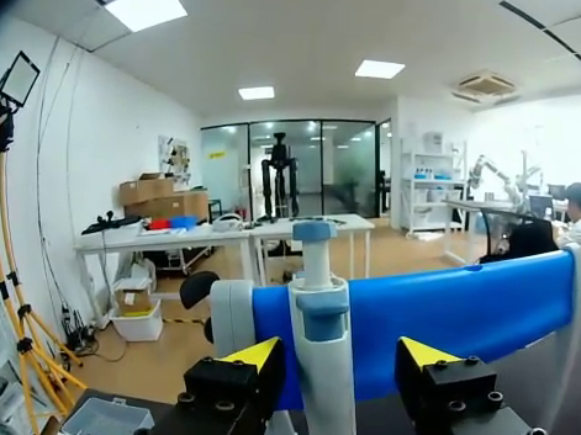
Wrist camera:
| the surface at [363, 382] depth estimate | 0.12 m |
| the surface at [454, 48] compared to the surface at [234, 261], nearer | the surface at [454, 48] |
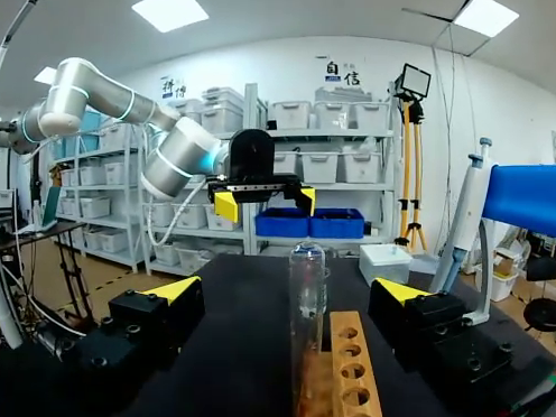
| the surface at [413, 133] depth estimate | 1.96 m |
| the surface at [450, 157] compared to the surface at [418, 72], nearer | the surface at [418, 72] |
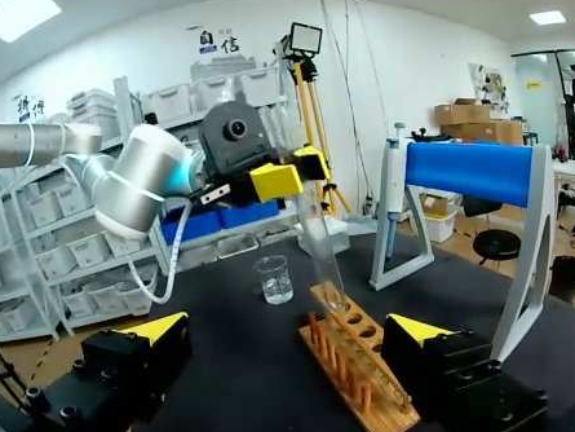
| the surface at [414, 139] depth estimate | 2.26 m |
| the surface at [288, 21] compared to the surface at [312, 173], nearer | the surface at [312, 173] |
